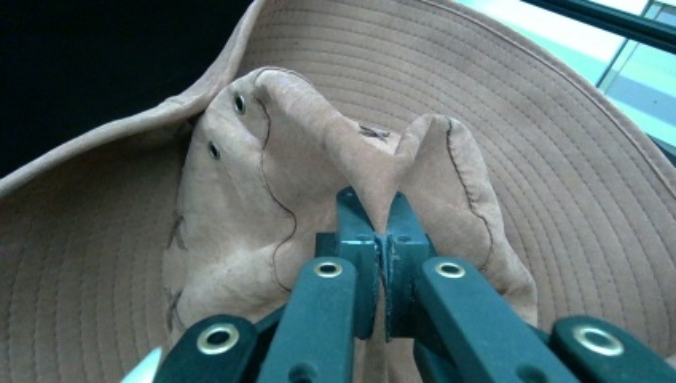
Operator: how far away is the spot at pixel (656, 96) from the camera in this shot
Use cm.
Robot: 112.0cm.
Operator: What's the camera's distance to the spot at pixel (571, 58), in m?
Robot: 1.209m.
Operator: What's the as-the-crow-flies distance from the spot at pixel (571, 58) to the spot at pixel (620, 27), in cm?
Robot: 19.0cm.
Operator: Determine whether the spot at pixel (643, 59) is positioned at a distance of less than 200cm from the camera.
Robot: Yep.
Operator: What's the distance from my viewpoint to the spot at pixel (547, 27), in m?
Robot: 1.211m.
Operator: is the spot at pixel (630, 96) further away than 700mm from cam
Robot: Yep.
